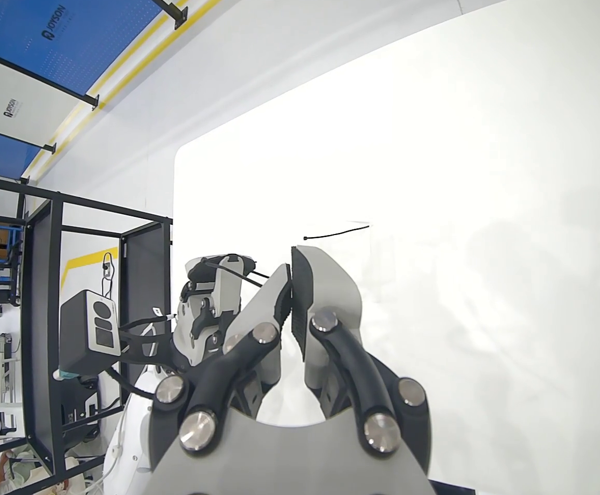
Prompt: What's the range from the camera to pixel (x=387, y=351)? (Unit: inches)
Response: 13.0 inches.

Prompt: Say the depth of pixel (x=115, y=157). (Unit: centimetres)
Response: 216.9 centimetres.

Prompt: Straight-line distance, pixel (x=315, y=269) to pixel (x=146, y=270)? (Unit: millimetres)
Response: 1142 millimetres.

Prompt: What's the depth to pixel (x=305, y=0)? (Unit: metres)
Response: 1.381 metres.

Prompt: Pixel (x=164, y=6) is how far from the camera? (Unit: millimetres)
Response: 1772 millimetres.

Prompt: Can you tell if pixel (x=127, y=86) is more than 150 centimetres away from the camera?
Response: Yes.

